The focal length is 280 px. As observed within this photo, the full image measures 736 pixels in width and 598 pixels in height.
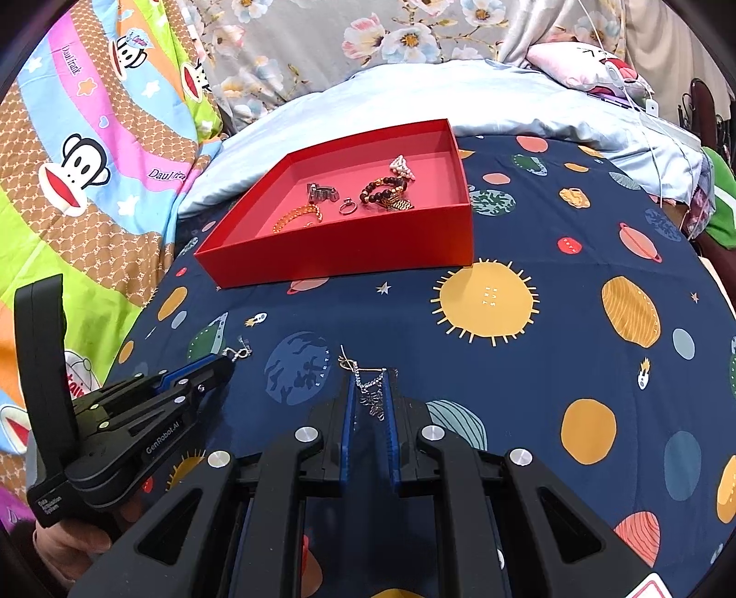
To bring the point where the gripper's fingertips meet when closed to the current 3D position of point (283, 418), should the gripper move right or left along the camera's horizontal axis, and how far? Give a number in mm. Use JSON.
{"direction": "left", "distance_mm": 54}

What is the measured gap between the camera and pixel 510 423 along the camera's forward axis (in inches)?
4.79

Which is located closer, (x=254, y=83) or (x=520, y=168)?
(x=520, y=168)

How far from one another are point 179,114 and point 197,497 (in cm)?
97.5

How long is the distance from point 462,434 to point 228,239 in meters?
0.28

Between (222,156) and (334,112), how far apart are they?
33.7 centimetres

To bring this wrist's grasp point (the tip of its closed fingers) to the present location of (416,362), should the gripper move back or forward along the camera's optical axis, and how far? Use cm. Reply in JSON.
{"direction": "forward", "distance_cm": 3.1}

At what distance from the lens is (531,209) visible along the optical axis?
0.709ft

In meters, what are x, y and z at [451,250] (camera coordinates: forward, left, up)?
(0.183, -0.055, 0.040)

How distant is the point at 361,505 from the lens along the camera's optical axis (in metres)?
0.12

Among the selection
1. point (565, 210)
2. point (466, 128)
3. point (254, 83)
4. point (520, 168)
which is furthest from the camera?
point (254, 83)

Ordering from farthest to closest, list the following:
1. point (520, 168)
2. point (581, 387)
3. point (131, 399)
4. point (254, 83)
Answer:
1. point (254, 83)
2. point (520, 168)
3. point (131, 399)
4. point (581, 387)

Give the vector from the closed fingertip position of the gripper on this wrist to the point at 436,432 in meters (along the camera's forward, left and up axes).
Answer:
(-0.052, -0.019, 0.000)

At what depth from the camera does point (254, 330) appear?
0.21m

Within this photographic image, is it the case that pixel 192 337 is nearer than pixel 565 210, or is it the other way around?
pixel 565 210

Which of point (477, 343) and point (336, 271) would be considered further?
point (336, 271)

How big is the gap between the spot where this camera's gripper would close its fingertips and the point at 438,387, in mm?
40

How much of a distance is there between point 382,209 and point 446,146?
159 mm

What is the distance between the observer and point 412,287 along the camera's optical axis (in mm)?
195

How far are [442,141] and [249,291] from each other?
30.4 cm

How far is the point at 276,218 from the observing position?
33.1 cm

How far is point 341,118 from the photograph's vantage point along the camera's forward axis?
0.50 meters

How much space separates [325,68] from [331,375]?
1198 mm

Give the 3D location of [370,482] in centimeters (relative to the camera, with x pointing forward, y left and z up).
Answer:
(12.3, -0.1, -8.6)

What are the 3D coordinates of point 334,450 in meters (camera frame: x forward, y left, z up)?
(0.074, 0.010, -0.040)

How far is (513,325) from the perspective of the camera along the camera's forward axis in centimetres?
15.5

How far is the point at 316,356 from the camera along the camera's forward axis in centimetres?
18.3
